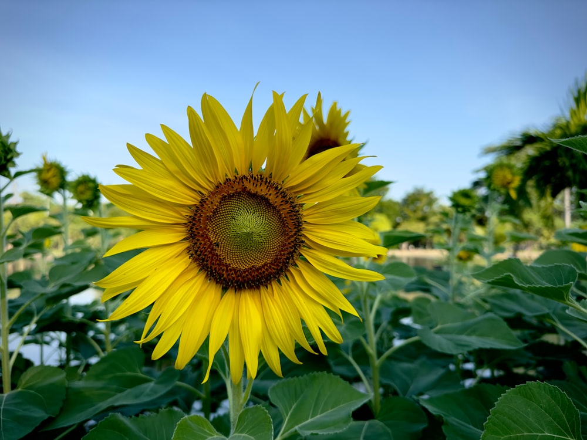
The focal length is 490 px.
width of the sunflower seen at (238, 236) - 214 mm
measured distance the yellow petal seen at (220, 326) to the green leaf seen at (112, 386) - 171 mm
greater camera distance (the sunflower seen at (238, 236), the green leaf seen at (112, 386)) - the green leaf
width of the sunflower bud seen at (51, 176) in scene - 61 mm
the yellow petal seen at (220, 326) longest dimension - 72 mm
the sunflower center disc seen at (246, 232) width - 87 mm
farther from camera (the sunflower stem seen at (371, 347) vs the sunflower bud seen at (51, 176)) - the sunflower bud
